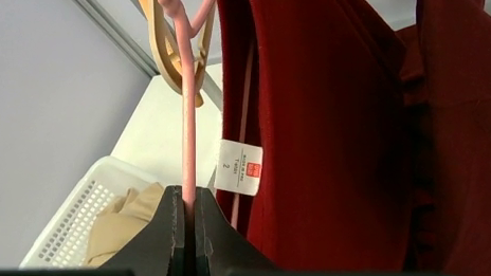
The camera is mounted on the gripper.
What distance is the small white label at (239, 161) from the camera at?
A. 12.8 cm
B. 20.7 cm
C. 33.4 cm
B. 20.7 cm

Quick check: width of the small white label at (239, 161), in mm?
21 mm

